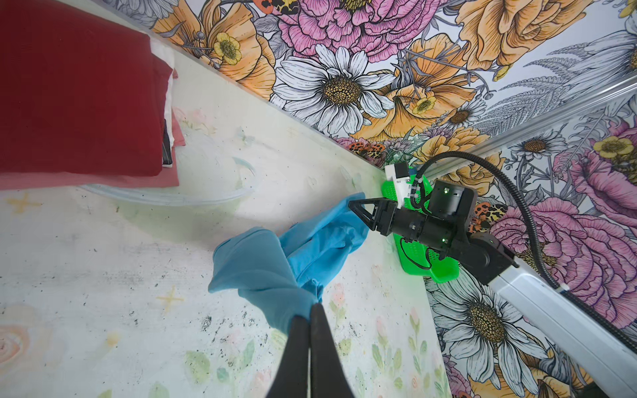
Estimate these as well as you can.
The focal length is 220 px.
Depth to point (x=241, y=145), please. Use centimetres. 47.1 centimetres
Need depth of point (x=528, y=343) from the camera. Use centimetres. 62.6 centimetres
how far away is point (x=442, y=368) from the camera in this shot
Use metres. 0.677 metres
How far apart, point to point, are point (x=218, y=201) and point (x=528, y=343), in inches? 35.1 inches
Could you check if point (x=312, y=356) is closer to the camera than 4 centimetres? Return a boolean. false
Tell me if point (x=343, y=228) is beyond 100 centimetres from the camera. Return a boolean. false
